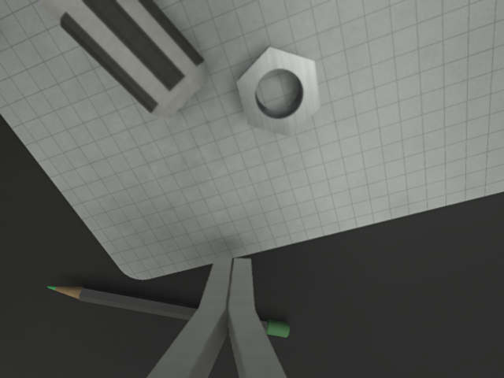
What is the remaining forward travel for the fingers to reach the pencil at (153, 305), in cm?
Roughly 1.9 cm ahead of the tips.
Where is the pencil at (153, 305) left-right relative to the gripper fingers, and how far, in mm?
Something like 49 mm to the left.
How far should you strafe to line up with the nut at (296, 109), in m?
Maybe 0.023 m to the right.
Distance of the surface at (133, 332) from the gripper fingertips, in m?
About 0.110 m.
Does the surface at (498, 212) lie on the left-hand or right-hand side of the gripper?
For the surface at (498, 212), it's right.
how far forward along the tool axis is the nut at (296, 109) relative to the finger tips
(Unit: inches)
About 0.3 in along the axis.
